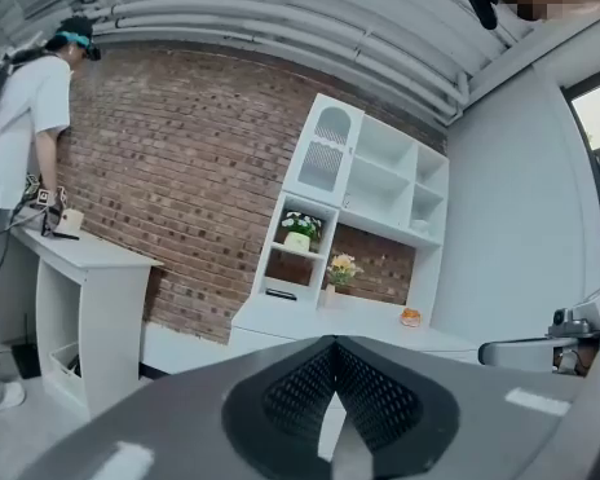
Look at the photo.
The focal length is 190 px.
I need to know: is the point at column 339, row 311 nearer the camera than the point at column 468, row 207 is? Answer: yes
How far would I have to move to get from the point at column 339, row 311 to the desk @ column 347, row 326 in a straight line (mm)? Answer: approx 257 millimetres
Which one is less deep in the scene, the point at column 207, row 360 or the desk @ column 347, row 326? Answer: The desk @ column 347, row 326 is closest.
Can you tell how far the point at column 318, row 249 is from the camera (mm)? Answer: Estimated at 1042 millimetres.
Checking: how far is the point at column 380, row 294 from my camera right now (mm)? Answer: I'd say 1252 millimetres.
Relative to the camera, is the point at column 251, row 124 nearer than the point at column 305, row 137? Answer: no
